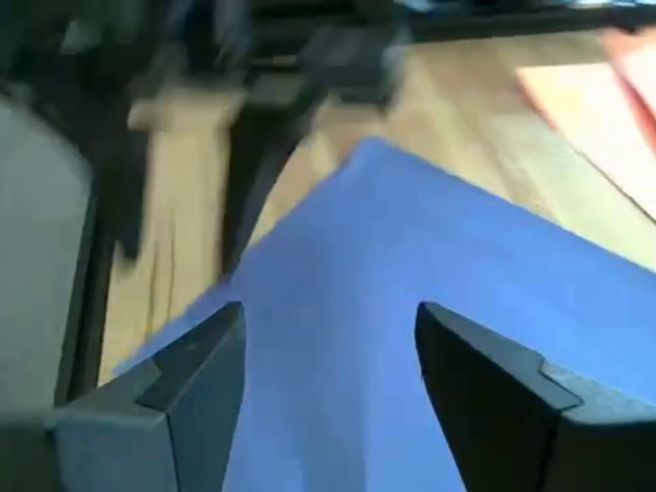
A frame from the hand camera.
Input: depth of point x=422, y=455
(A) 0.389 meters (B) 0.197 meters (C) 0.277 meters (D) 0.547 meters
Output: B
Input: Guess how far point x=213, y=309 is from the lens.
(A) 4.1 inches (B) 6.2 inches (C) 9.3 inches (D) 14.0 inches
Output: C
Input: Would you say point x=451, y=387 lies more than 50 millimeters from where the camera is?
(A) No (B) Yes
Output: B
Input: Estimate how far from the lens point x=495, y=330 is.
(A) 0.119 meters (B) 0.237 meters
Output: B
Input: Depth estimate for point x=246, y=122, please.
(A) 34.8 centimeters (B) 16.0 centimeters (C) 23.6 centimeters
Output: B
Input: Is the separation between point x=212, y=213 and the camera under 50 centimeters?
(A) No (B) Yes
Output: B
